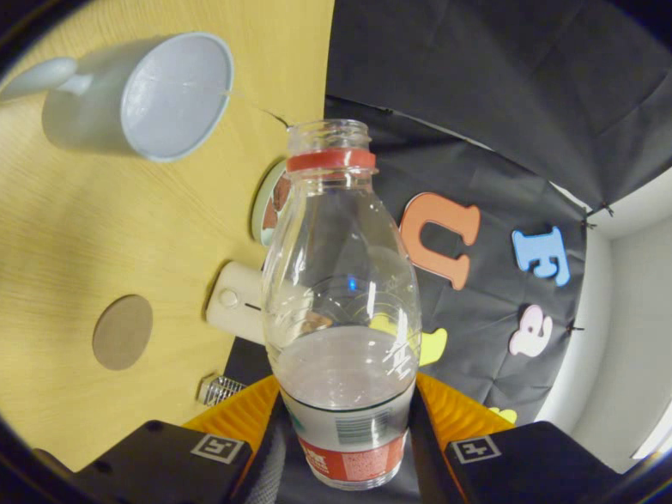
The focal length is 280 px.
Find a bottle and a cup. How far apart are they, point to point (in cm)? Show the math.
Bottle: pixel (342, 302), depth ≈ 9.0 cm
Cup: pixel (155, 124), depth ≈ 9.9 cm
Difference across the image ≈ 13.3 cm
Depth difference = 9.9 - 9.0 = 0.9 cm
Distance = √(difference across the image² + depth difference²) = √(13.3² + 0.9²) = 13.3 cm
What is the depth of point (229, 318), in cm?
44.5
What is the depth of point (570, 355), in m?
1.065
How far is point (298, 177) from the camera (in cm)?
9.6
